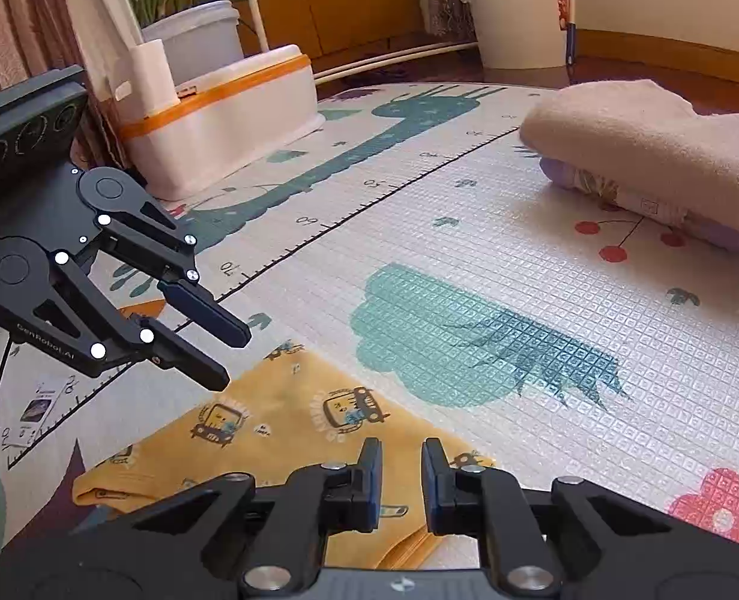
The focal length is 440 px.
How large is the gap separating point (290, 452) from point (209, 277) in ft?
0.917

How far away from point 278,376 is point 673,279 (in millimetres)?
290

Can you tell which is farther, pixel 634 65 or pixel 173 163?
pixel 634 65

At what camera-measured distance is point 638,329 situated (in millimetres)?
250

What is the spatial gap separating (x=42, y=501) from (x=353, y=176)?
0.512m

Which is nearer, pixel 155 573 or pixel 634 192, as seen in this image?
pixel 155 573

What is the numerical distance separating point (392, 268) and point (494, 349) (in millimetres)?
131

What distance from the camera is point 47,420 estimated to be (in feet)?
1.081

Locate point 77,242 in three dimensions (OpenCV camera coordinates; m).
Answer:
(-0.154, -0.034, 0.198)

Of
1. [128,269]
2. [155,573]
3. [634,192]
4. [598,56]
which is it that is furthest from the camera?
[598,56]

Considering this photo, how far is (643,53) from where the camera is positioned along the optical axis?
1.064m

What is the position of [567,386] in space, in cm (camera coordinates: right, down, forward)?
(11.2, 4.8, 23.1)

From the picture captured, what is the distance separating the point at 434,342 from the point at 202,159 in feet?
2.055

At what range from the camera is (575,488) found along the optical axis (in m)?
0.077

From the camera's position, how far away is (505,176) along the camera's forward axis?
47.5cm

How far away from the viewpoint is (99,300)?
0.190 metres

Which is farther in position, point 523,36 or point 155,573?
point 523,36

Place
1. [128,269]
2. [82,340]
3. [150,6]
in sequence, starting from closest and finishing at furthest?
[82,340] < [128,269] < [150,6]

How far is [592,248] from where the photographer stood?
33.0 centimetres

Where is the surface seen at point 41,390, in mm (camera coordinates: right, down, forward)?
(-347, 84, 370)

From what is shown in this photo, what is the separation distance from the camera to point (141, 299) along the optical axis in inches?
17.87

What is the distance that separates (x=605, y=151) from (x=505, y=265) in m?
0.136

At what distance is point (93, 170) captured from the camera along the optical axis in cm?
22.9
